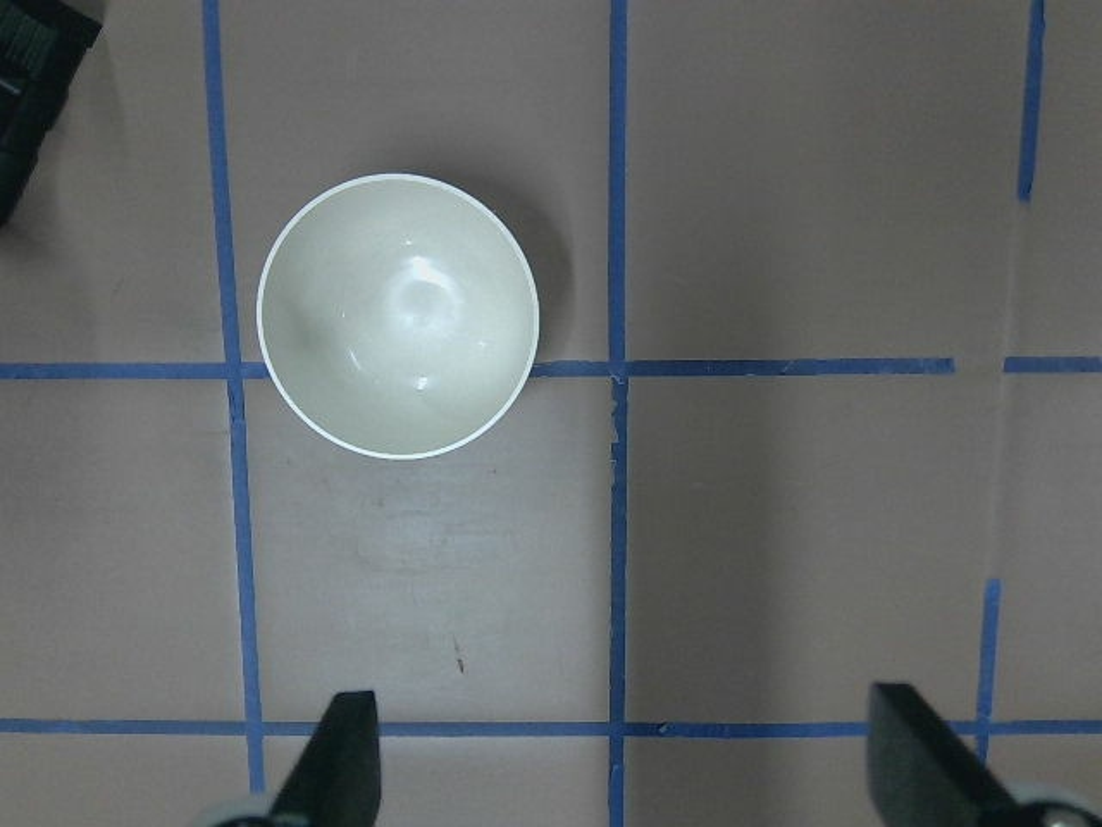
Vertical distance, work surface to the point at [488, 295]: 1.5 centimetres
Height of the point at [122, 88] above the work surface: 0.0 centimetres
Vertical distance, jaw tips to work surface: 34.5 centimetres
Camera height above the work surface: 49.5 centimetres
